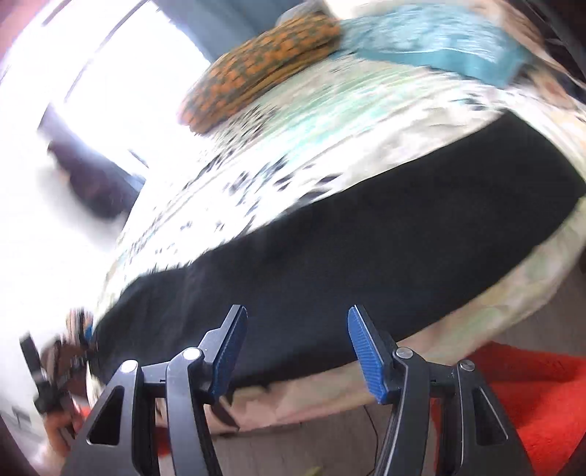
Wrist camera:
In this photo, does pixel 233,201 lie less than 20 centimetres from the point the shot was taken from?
no
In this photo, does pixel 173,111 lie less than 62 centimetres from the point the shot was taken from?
no
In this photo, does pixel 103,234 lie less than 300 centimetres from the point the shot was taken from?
yes
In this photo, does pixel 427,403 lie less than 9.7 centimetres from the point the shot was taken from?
yes
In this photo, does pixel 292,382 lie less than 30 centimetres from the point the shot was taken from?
yes
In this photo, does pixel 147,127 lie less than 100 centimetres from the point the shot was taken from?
no
